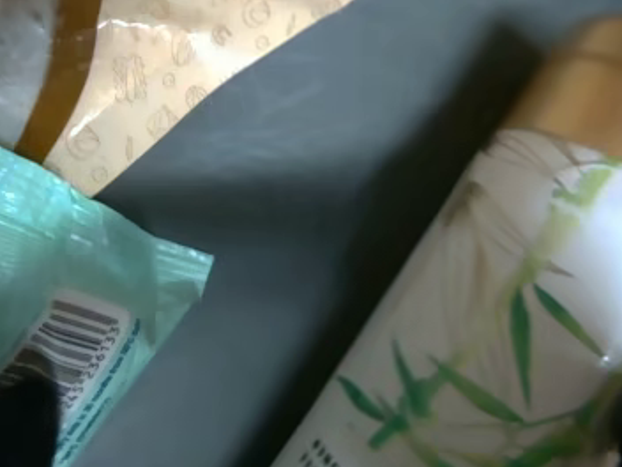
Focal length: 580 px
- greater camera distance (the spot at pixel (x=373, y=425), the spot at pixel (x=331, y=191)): the spot at pixel (x=331, y=191)
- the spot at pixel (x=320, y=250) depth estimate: 12.1 centimeters
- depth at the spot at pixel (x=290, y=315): 12.4 centimeters
